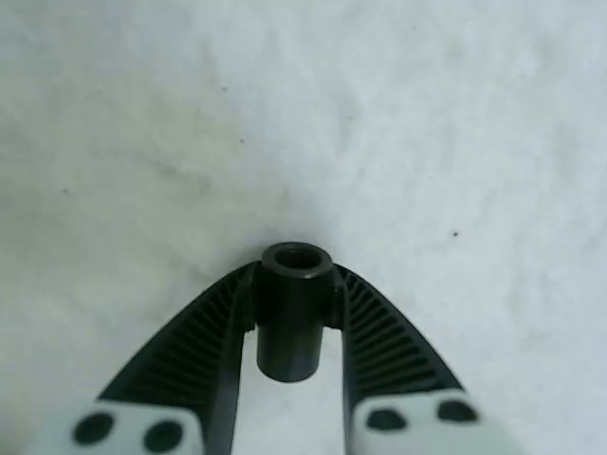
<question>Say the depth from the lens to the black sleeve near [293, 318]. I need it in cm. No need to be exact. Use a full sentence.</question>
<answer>Looking through the camera, the black sleeve near [293, 318] is about 12 centimeters away.</answer>
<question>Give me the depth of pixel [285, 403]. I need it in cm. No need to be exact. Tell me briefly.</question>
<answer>Pixel [285, 403] appears at a camera distance of 15 centimeters.</answer>
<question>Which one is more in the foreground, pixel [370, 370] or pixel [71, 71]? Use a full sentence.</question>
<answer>Between pixel [370, 370] and pixel [71, 71], the one that comes first in depth is pixel [370, 370].</answer>
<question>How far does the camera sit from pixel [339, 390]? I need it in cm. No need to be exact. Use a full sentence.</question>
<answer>In this image, the depth of pixel [339, 390] is roughly 15 centimeters.</answer>
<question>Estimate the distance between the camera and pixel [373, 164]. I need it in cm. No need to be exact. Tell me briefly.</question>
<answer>In camera coordinates, pixel [373, 164] has a depth of 13 centimeters.</answer>
